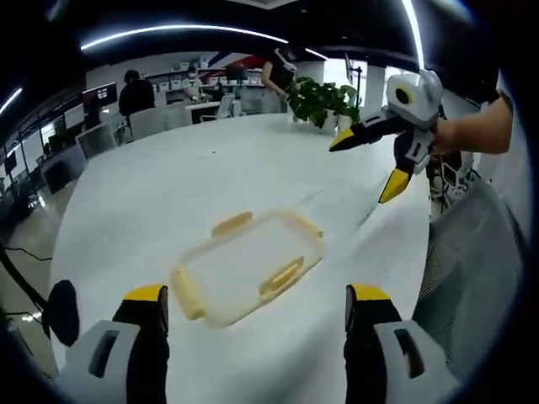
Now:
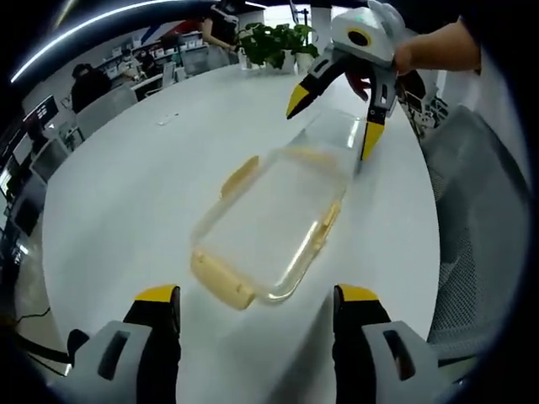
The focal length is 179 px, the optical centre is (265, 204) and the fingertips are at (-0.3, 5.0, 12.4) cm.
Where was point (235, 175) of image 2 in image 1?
[225, 223]
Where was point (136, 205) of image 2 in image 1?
[151, 216]
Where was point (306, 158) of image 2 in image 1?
[298, 225]
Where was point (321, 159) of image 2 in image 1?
[310, 229]
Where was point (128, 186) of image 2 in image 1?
[151, 198]
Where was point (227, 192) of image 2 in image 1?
[217, 235]
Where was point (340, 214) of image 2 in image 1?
[304, 278]
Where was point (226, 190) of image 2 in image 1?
[216, 233]
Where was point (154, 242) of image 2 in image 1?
[153, 250]
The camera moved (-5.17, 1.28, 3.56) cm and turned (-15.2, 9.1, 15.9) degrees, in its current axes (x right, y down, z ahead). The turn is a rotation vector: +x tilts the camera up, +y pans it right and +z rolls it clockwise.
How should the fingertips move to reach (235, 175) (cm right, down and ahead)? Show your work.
In image 1: (225, 223)
Lens distortion: small
Without the rotation = (225, 223) rotated by (15.2, -9.1, -15.9) degrees = (195, 190)
Disparity in x = 195 - 235 = -40 px
Pixels from centre = 195 - 265 = -70 px
Depth = (focal length * move right - pixels from centre * move ahead) / disparity = (179 * (-5.17) - (-70) * 3.56) / (-40) = (-925.43 - (-249.2)) / (-40) = -676.23 / (-40) = 16.9 cm
Right of the camera = (x - centre x) * depth / focal length = (235 - 265) * 16.9 / 179 = -2.8 cm
Down from the camera = (y - centre y) * depth / focal length = (175 - 204) * 16.9 / 179 = -2.7 cm
Offset = (right, down, depth) - fingertips = (-2.8, -2.7, 16.9) - (-0.3, 5.0, 12.4) = (-2.5, -7.7, 4.5) cm
Between the fingers? no
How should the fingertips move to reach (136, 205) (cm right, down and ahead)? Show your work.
In image 1: (151, 216)
Lens distortion: too large to triangulate
Depth ~ 19.9 cm
Right of the camera ~ -17.7 cm
Down from the camera ~ 0.2 cm
Offset = (right, down, depth) - fingertips = (-17.7, 0.2, 19.9) - (-0.3, 5.0, 12.4) = (-17.4, -4.8, 7.5) cm
Between the fingers? no
